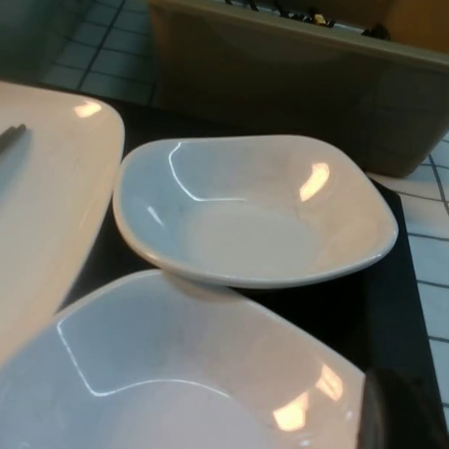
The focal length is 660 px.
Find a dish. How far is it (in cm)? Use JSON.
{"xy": [253, 212], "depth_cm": 37.5}
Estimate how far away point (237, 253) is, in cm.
34.7
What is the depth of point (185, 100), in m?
0.43
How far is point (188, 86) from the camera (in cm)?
41.7
